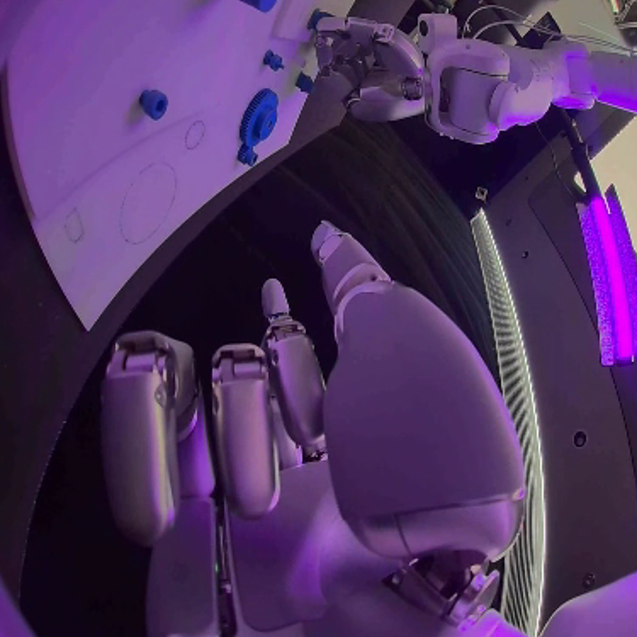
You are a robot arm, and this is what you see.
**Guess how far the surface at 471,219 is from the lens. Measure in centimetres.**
229.8

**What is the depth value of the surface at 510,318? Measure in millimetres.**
1247

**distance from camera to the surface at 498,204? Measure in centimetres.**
189.5

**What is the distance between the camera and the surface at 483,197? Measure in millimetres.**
2124

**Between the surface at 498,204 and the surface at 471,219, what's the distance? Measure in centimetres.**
41.7

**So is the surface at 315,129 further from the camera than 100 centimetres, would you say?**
no

